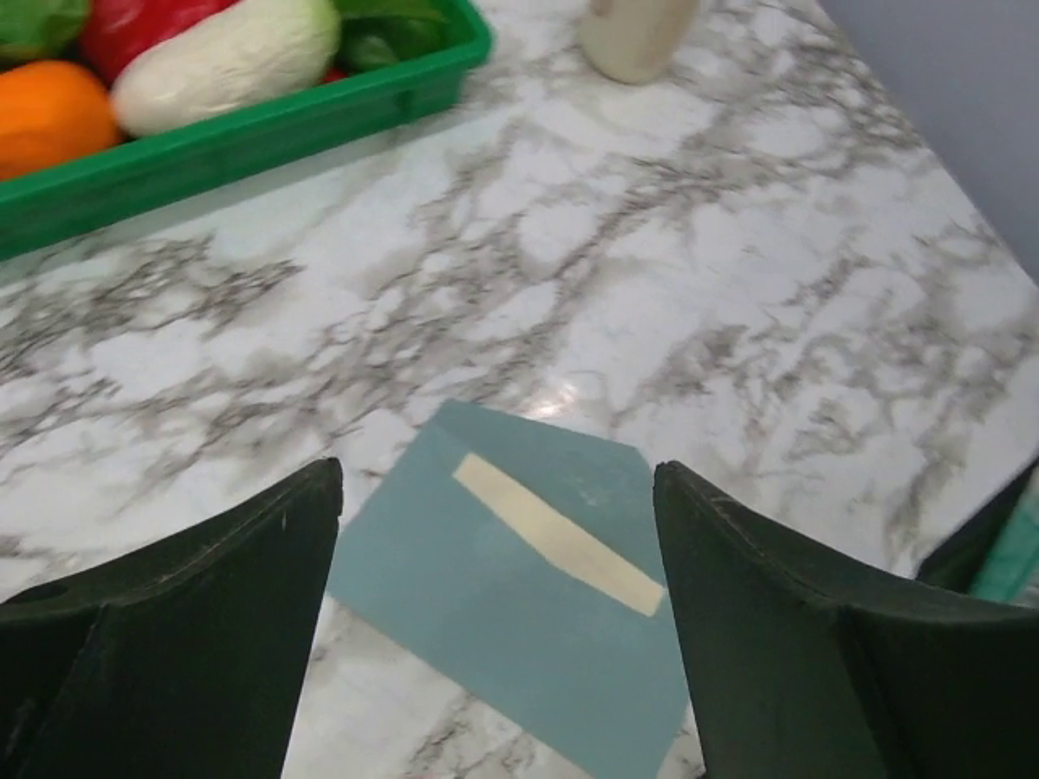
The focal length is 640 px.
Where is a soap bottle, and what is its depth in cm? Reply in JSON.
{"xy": [629, 39], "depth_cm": 46.7}
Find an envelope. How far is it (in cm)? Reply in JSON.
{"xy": [499, 555], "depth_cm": 36.6}
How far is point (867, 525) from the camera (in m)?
0.437
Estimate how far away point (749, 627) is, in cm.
8.8
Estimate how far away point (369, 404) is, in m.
0.375
